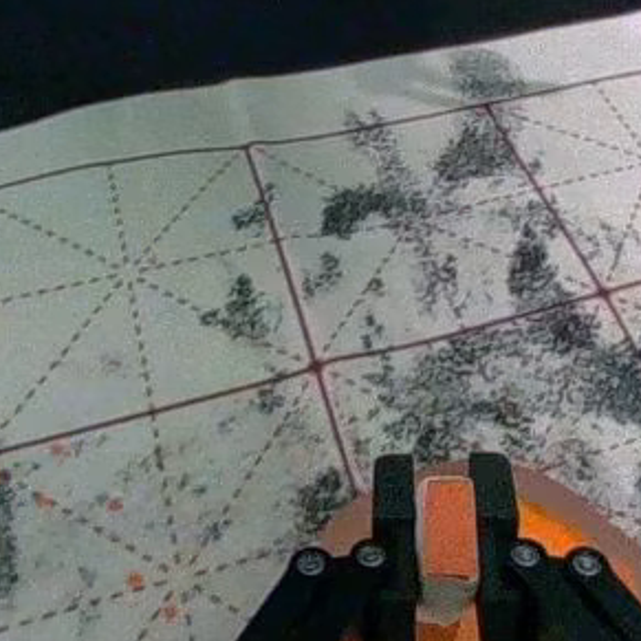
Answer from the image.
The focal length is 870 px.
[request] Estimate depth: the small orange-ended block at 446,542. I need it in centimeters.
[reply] Estimated at 14.0 centimeters.
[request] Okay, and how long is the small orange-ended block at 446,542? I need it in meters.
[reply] I'd put the small orange-ended block at 446,542 at 0.025 meters.
